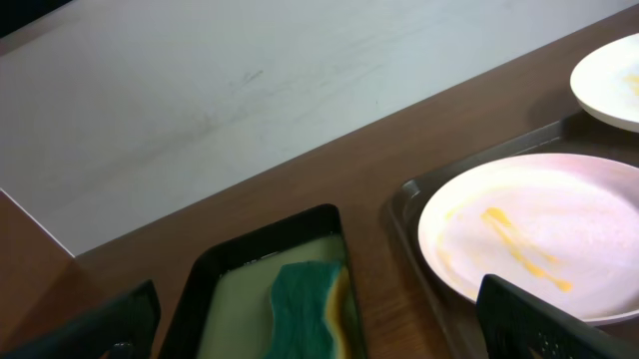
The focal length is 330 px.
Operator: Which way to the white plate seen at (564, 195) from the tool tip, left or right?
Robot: Right.
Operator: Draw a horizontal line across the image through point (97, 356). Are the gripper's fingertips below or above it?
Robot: Above.
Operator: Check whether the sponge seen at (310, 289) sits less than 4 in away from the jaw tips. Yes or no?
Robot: No.
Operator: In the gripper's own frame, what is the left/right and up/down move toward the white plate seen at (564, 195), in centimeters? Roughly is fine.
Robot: Right 22 cm; down 7 cm.
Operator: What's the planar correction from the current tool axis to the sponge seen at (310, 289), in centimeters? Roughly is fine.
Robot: Left 1 cm; down 14 cm.
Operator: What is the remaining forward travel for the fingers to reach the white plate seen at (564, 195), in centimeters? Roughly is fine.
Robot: 19 cm.
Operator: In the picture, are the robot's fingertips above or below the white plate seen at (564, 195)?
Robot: Below.
